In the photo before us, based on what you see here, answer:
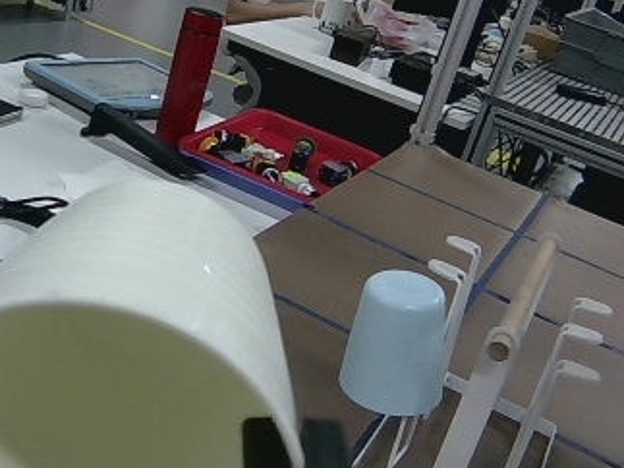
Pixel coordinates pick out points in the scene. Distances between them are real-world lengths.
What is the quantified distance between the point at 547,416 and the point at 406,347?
29.5cm

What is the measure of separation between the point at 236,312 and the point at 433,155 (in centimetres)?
138.4

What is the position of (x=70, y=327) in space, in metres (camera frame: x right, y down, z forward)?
(-0.052, 0.020, 0.193)

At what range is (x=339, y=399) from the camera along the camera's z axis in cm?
79.2

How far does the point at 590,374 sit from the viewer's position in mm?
619

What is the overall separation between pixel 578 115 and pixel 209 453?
81.44 inches

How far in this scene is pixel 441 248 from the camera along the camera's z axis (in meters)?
1.16

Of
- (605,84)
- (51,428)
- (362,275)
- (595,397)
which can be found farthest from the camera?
(605,84)

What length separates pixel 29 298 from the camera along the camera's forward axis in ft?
0.43

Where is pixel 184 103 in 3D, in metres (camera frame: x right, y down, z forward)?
(-0.197, -0.202, 1.368)

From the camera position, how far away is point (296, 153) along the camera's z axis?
1.44 meters

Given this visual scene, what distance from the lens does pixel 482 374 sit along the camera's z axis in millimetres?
598

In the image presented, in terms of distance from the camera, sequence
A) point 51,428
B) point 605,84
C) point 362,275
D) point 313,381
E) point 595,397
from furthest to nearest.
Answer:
point 605,84 > point 362,275 > point 595,397 > point 313,381 > point 51,428

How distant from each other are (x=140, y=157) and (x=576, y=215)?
0.68m

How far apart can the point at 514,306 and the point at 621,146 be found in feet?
4.83

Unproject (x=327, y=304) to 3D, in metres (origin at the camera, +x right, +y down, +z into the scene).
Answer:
(0.015, 0.072, 0.935)

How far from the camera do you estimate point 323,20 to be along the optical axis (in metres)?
2.58

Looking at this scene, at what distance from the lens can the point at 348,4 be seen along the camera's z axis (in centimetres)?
262.2

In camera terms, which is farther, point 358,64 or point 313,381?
point 358,64

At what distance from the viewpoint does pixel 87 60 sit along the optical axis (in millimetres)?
1585

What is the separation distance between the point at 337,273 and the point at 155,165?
1.409 ft

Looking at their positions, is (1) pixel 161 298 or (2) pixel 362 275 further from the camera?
(2) pixel 362 275

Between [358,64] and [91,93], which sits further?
[358,64]
